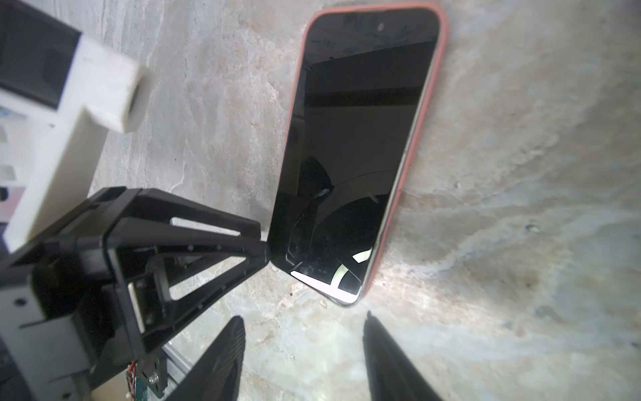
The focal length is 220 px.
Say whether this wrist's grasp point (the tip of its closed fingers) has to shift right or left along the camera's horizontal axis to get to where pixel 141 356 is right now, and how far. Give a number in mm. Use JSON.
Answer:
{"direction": "left", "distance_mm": 79}

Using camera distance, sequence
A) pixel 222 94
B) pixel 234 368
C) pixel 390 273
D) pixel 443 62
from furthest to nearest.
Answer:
pixel 222 94 → pixel 390 273 → pixel 443 62 → pixel 234 368

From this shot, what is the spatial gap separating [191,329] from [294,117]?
0.26 m

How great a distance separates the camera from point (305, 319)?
17.2 cm

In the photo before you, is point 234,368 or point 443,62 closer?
point 234,368

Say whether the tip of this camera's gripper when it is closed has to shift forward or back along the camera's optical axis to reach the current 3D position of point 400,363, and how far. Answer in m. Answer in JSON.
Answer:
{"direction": "back", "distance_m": 0.028}

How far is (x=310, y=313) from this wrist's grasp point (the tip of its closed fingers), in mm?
79

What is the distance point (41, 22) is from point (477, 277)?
206 millimetres

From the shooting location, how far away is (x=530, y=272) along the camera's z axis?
10.0 cm

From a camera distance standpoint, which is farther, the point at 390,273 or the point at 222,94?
the point at 222,94

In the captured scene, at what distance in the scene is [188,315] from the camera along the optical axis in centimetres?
12.6

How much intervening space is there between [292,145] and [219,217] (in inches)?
2.66

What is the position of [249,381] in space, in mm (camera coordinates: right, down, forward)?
(-52, 164, 218)

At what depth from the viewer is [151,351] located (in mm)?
114

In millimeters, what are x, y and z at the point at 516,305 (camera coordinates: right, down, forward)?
(99, 46, 104)

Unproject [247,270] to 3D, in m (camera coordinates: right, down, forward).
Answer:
(-0.035, 0.041, 0.141)

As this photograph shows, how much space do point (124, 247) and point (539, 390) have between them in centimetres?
19.8

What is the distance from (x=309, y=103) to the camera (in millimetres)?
139

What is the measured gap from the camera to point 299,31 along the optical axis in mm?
142

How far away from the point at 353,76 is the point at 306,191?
0.07 m

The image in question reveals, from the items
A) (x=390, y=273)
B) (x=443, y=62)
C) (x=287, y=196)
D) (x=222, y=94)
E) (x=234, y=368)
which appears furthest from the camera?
(x=222, y=94)

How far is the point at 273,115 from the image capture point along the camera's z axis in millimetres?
162

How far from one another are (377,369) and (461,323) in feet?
0.23

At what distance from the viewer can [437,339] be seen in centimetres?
12.4

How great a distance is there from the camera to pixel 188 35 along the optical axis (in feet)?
0.65

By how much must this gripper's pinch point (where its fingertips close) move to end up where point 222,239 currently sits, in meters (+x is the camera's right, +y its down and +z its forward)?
(-0.045, -0.030, 0.033)
